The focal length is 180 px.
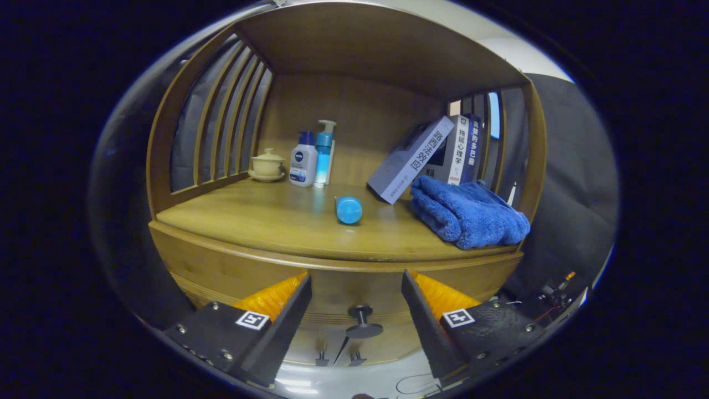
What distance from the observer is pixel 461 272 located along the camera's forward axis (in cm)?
17.5

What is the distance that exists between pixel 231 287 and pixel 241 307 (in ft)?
0.317

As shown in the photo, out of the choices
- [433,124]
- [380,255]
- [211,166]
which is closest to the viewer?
[380,255]

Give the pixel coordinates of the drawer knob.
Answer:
(363,321)

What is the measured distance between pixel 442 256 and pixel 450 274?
0.026m

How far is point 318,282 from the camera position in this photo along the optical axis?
0.147 m

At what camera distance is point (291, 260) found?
0.143m

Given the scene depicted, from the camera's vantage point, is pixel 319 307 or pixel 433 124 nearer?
pixel 319 307

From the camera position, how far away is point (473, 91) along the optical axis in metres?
0.300

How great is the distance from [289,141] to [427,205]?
1.334 ft

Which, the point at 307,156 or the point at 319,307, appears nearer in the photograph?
the point at 319,307

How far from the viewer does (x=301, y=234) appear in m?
0.181

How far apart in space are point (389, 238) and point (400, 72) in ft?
1.501

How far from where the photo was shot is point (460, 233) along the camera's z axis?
7.53 inches

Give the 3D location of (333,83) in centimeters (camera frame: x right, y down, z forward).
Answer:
(-6.9, -40.2, 40.1)

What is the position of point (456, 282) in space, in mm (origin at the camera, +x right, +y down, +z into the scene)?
(120, 106, 179)

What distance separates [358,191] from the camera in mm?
440

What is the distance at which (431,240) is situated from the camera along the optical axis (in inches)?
8.26
